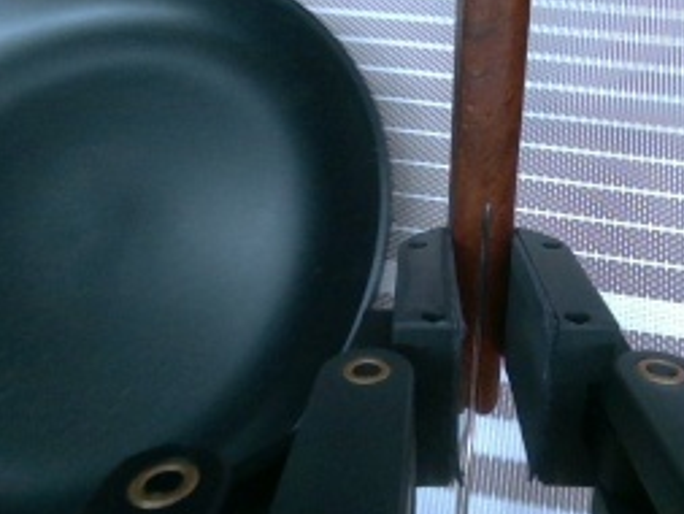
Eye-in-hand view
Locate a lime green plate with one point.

I don't see the lime green plate anywhere in the frame.

Out of the spot at (677, 469) and the spot at (558, 385), which one is the farther away?

The spot at (558, 385).

Where in the image can you see the striped placemat?

(674, 133)

In the actual world, the spot at (423, 347) is how far from the black plate near (104, 242)?

0.169 meters.

